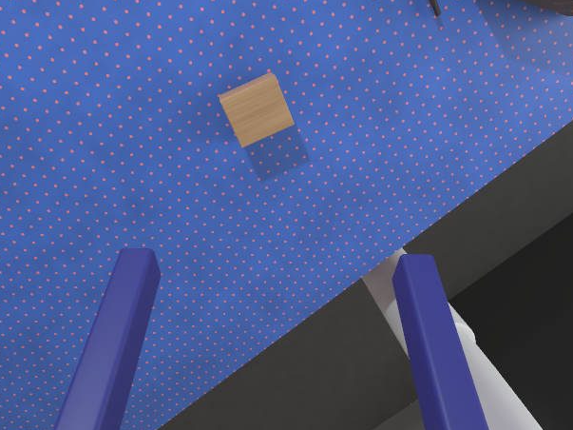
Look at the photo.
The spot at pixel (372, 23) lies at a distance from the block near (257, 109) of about 5.4 inches.
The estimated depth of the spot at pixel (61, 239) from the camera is 16.7 inches.
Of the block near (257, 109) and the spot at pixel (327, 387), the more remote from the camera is the spot at pixel (327, 387).
